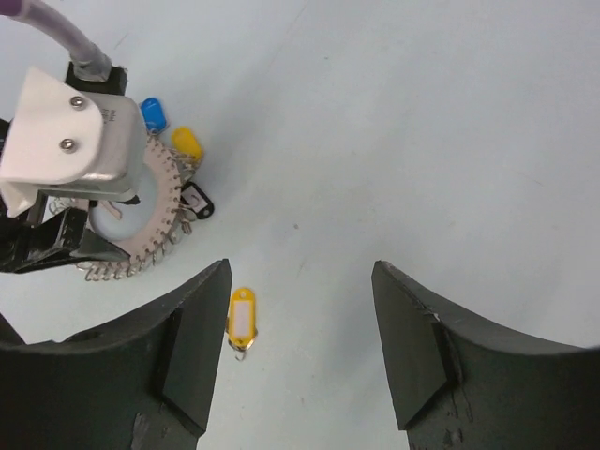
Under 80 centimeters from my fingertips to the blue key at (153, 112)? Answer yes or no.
yes
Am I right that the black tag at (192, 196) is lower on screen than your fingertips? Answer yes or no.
no
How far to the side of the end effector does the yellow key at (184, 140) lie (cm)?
12.5 centimeters left
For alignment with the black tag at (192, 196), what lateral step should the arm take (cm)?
10.9 centimeters left
